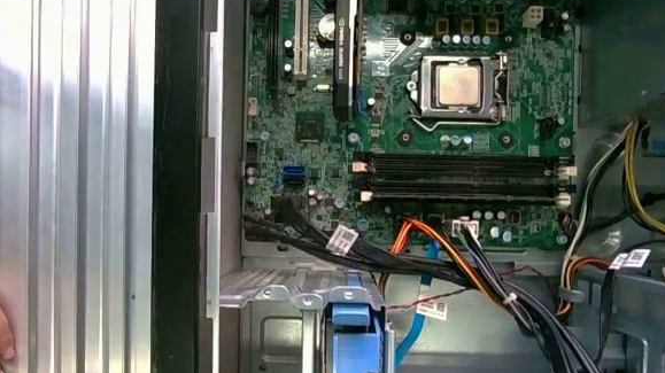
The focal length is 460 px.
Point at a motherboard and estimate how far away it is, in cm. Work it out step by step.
Pixel: (412, 71)
Endpoints: (248, 92), (576, 98)
Size in the image = √((576 − 248)² + (98 − 92)²) = 328 px
Real size ≈ 24.4 cm
Depth = focal length × real size / size in the image = 460 × 24.4 / 328 = 34.2 cm
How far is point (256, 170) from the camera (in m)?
0.337
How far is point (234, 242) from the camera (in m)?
0.327
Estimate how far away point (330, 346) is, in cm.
20.7
